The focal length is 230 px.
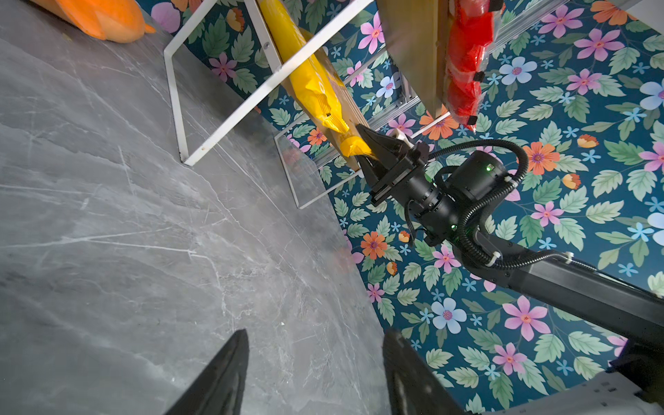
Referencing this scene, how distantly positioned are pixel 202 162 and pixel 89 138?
12.4cm

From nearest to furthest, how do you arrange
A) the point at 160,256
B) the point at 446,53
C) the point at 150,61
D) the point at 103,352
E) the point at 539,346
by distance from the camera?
the point at 103,352
the point at 160,256
the point at 446,53
the point at 150,61
the point at 539,346

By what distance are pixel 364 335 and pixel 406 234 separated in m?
0.346

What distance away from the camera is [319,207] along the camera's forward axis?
0.680 m

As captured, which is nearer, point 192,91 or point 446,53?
point 446,53

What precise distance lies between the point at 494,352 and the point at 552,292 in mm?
413

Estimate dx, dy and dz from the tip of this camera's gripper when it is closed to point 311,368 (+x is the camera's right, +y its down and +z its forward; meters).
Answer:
(-0.010, 0.153, 0.223)

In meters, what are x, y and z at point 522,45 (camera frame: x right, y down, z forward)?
(0.620, -0.468, 0.704)

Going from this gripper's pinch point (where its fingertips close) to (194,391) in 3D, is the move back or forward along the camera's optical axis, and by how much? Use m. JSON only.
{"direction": "back", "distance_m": 0.032}

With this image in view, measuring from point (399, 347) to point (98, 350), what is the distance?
184 mm

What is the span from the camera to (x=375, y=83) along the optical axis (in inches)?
28.35

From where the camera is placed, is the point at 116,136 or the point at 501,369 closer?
the point at 116,136

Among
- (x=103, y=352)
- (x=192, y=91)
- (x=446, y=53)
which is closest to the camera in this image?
(x=103, y=352)

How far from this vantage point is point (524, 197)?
628 millimetres

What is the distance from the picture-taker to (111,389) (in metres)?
0.143

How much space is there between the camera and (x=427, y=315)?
68.2 cm

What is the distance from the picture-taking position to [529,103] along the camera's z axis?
0.664 m

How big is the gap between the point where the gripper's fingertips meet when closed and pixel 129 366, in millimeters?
149

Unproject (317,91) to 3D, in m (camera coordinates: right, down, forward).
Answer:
(-0.001, -0.112, 0.234)

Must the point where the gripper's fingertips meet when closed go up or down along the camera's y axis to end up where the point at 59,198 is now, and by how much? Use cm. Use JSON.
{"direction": "up", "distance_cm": 5.9}

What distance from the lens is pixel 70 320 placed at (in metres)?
0.142

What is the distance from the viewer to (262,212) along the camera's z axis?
392 millimetres

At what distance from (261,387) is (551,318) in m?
0.708

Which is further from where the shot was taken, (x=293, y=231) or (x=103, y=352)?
(x=293, y=231)

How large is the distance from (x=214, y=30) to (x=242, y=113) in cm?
32.9

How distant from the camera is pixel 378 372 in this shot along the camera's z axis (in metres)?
0.500

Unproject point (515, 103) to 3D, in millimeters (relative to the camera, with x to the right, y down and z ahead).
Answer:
(580, -293, 680)
